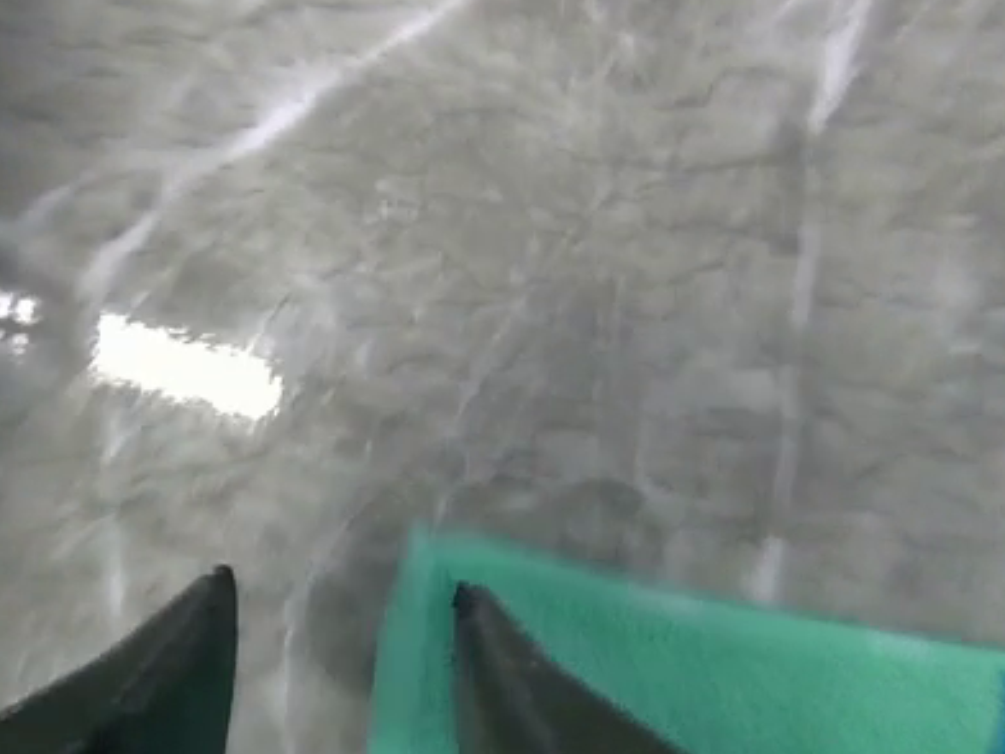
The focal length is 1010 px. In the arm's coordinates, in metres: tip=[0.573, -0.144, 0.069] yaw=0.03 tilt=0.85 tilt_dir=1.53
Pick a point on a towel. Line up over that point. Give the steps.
Towel: at (801, 706)
Where the gripper would land: (335, 566)
Error right in the image ≈ 0.094 m
Error up in the image ≈ -0.028 m
Image right, in the arm's axes = (cos(yaw), sin(yaw)) = (cos(0.03), sin(0.03)) = (1.000, 0.030)
Image up, in the arm's axes = (-sin(yaw), cos(yaw)) = (-0.030, 1.000)
Move = error right × image right + error up × image up = 0.094 × (1.000, 0.030) + (-0.028) × (-0.030, 1.000) = (0.095, -0.025) m
Goal = tip + move = (0.573, -0.144) + (0.095, -0.025) = (0.668, -0.169) m
Distance to move = √(0.095² + (-0.025)²) = 0.098 m
Lined up already (within 0.02 m)? 0.098 ≥ 0.02, so no
